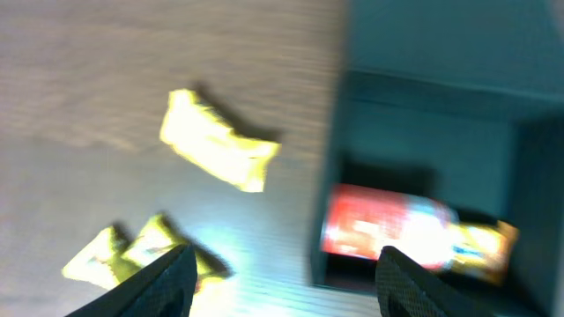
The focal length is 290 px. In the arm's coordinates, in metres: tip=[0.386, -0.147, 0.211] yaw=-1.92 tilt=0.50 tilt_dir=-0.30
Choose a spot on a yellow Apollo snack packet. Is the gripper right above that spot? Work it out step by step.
Yellow Apollo snack packet: at (232, 155)
Where the gripper would land: (288, 198)
Error right in the image ≈ -0.056 m
Error up in the image ≈ 0.046 m
Image right, in the arm's axes = (cos(yaw), sin(yaw)) = (cos(-1.92), sin(-1.92)) = (-0.342, -0.940)
Image up, in the arm's axes = (-sin(yaw), cos(yaw)) = (0.940, -0.342)
Move = error right * image right + error up * image up = -0.056 * (-0.342, -0.940) + 0.046 * (0.940, -0.342) = (0.062, 0.037) m
Goal = tip + move = (0.386, -0.147) + (0.062, 0.037) = (0.448, -0.110) m
Distance to move = sqrt(0.062^2 + 0.037^2) = 0.072 m
Lined up (within 0.02 m)? 0.072 >= 0.02, so no
